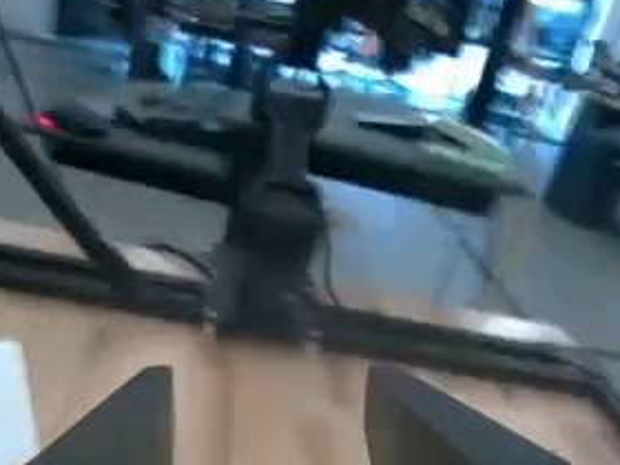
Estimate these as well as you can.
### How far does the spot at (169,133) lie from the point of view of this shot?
about 1170 mm

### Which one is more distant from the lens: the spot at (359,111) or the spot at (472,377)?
the spot at (359,111)

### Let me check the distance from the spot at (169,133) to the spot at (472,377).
about 641 mm

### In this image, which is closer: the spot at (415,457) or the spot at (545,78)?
the spot at (415,457)

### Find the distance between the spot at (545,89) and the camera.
about 5148 mm

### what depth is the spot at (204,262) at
about 864 mm

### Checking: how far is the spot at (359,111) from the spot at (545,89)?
about 4246 mm

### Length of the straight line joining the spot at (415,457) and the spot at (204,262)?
about 789 mm

